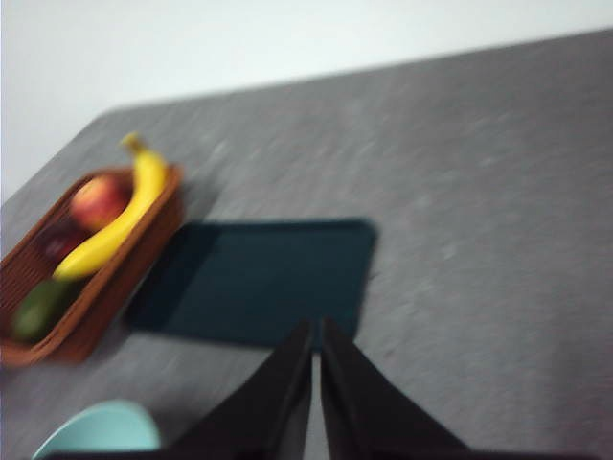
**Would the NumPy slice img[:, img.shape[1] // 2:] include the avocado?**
no

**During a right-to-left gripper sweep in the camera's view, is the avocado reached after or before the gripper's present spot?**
after

